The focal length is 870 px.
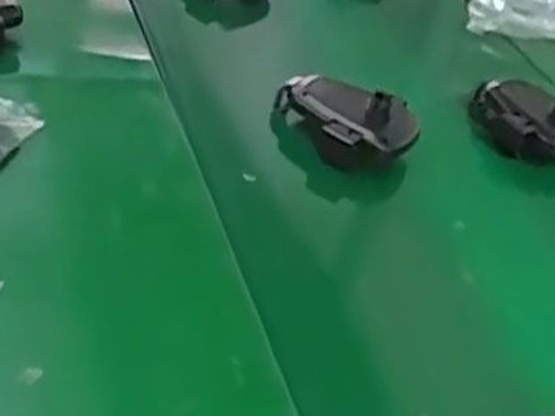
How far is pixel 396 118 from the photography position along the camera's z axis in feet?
2.285

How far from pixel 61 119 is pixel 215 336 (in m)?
0.220

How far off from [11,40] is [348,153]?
11.08 inches

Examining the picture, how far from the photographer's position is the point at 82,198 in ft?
1.890

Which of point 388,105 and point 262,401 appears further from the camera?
point 388,105

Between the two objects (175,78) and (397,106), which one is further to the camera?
(175,78)

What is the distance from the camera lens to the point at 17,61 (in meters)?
0.683

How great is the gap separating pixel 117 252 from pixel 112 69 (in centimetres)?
19.9

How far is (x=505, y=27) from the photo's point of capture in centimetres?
93.9

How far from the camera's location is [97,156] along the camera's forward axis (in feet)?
2.002

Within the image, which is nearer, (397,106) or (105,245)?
(105,245)

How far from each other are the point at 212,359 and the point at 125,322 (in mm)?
63

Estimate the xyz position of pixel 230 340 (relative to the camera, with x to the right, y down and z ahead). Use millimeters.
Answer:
(-27, 75, 497)

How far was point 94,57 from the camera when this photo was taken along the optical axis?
0.701 metres

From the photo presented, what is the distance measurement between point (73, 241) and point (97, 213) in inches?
1.01

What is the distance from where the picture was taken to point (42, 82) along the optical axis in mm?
653

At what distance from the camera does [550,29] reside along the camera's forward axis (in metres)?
0.932

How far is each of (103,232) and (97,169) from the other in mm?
63

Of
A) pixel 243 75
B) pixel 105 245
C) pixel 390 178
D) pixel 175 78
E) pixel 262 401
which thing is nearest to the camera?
pixel 262 401

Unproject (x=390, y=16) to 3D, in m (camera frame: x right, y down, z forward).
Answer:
(0.143, -0.242, 1.086)

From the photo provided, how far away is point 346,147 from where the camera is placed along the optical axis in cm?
67.0

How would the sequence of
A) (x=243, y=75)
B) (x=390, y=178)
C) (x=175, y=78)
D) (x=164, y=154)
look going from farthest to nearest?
(x=243, y=75) → (x=175, y=78) → (x=390, y=178) → (x=164, y=154)

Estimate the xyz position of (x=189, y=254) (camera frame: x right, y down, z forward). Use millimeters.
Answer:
(-56, 30, 557)
